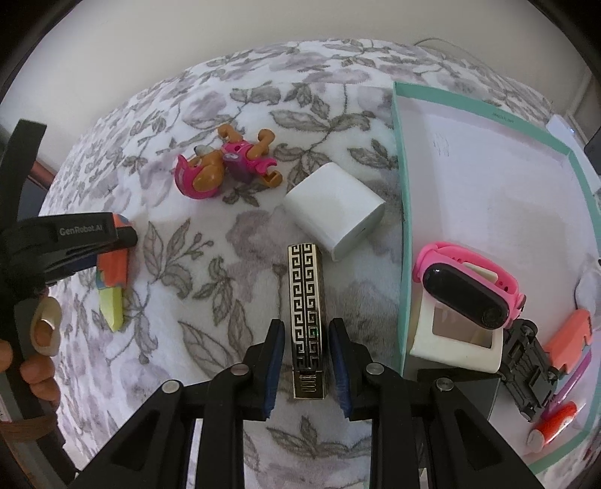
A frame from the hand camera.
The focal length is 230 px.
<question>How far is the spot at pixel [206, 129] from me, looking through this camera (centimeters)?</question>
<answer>19.7 cm.</answer>
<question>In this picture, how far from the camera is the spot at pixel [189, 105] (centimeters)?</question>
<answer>22.4 cm.</answer>
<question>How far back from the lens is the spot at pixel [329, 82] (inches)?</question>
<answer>7.0 in.</answer>
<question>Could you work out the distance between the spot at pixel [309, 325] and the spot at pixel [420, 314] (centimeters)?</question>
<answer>5.3 cm.</answer>
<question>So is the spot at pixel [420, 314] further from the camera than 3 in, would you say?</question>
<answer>Yes.</answer>
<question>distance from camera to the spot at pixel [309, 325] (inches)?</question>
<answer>4.3 in.</answer>
